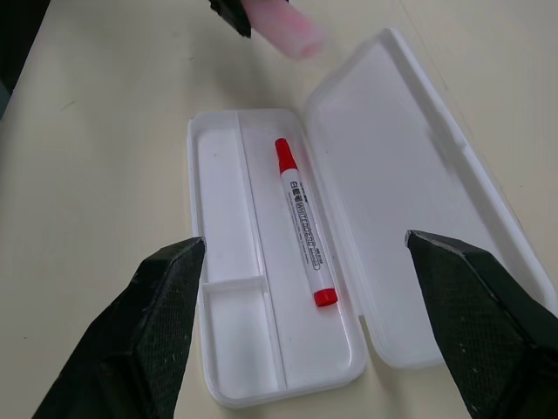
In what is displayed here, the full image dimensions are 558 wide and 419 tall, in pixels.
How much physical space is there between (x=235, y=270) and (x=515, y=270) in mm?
142

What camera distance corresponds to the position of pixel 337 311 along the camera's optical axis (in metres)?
0.205

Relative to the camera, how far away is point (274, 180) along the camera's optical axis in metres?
0.247

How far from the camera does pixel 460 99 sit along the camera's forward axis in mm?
334

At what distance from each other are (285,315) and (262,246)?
4.5 cm

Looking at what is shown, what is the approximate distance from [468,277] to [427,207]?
0.371 feet

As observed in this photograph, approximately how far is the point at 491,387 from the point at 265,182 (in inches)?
7.62

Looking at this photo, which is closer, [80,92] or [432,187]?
[432,187]

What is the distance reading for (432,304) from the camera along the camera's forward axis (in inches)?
3.52

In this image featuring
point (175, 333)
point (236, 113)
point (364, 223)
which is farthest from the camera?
point (236, 113)

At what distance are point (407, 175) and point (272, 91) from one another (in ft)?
0.513

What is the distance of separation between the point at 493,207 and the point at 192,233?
0.540ft

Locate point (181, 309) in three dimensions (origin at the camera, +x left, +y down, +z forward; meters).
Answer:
(0.022, 0.024, 0.081)

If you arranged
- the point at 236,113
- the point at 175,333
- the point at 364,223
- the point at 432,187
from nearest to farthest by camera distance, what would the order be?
the point at 175,333 < the point at 432,187 < the point at 364,223 < the point at 236,113

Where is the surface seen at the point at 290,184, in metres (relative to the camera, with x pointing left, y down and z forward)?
(-0.011, -0.017, 0.237)

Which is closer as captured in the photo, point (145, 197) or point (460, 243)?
point (460, 243)

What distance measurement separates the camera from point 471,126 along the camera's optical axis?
0.317 meters

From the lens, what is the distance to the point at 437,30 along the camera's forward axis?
0.391 m

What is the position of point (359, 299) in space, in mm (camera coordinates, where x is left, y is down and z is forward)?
(-50, 53, 201)

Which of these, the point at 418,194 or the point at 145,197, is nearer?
the point at 418,194

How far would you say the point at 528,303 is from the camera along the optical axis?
0.209ft

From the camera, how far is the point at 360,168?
0.219 metres

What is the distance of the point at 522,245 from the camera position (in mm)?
138
